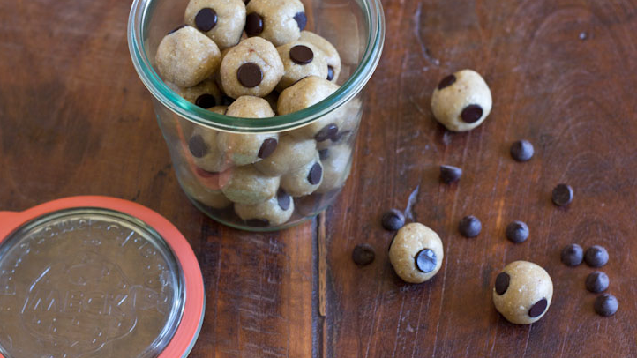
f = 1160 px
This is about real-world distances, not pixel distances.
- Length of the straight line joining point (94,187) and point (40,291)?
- 0.061 m
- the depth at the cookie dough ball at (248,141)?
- 0.488 m
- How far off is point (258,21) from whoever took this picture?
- 0.519 m
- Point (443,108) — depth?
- 0.575 m
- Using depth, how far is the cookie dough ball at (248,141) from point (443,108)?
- 0.130 m
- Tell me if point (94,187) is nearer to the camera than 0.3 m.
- no
